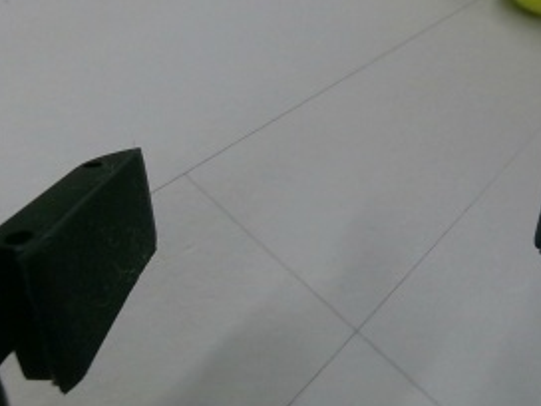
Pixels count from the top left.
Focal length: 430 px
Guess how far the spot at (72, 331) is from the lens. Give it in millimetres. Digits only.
71
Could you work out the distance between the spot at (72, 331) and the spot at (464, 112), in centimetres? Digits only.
20.8
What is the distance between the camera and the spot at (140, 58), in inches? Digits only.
8.8
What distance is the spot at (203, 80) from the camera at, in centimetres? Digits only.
21.4
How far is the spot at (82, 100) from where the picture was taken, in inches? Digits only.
8.0
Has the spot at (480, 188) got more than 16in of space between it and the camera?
no
